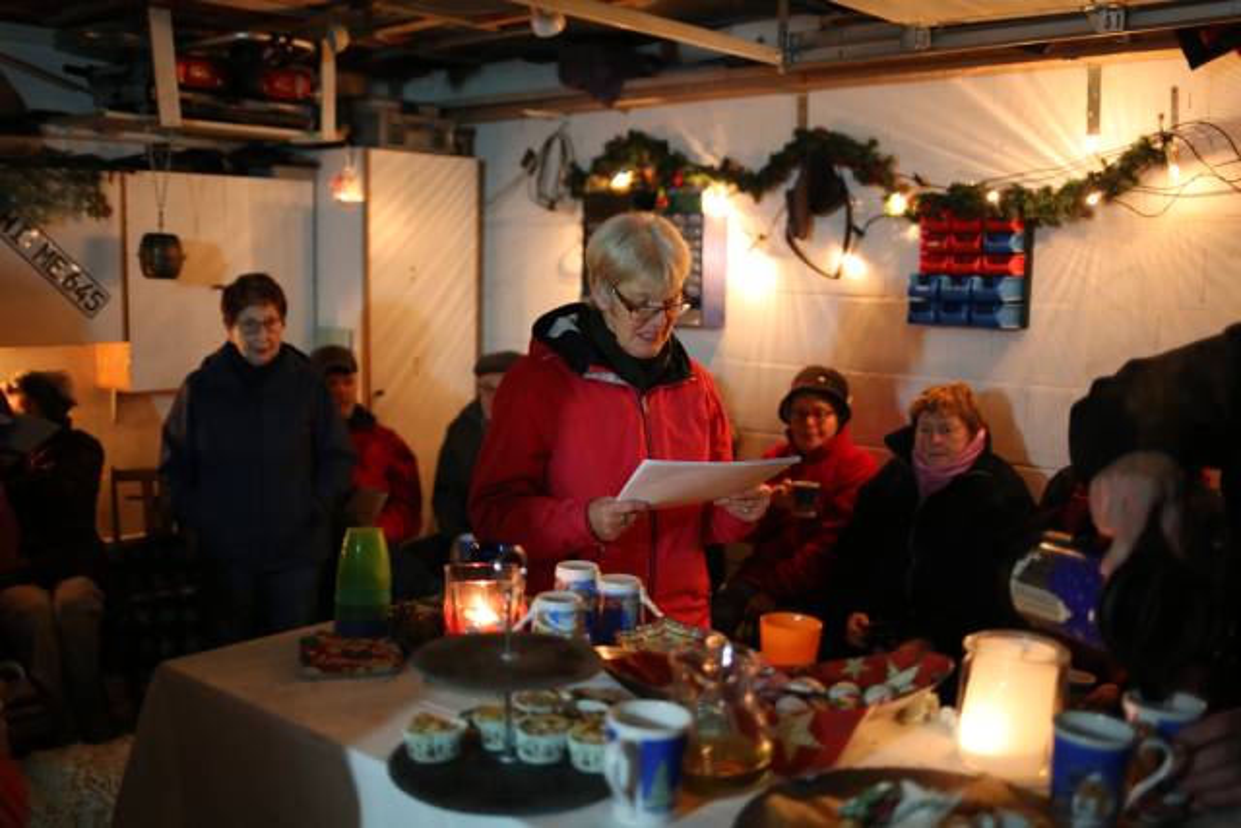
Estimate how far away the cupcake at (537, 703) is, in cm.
160.8
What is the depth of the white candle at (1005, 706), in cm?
154.1
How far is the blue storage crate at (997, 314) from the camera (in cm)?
376.0
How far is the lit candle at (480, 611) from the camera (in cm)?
191.7
